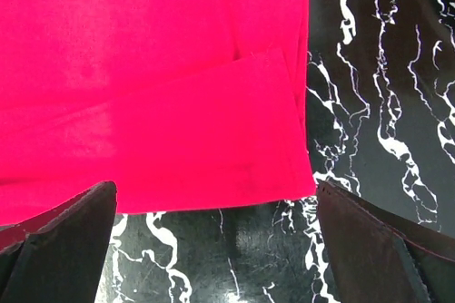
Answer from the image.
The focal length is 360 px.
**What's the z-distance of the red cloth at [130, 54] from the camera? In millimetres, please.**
325

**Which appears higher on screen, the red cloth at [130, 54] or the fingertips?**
the red cloth at [130, 54]

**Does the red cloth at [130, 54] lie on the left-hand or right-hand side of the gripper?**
left

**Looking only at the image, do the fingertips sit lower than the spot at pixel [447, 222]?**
no

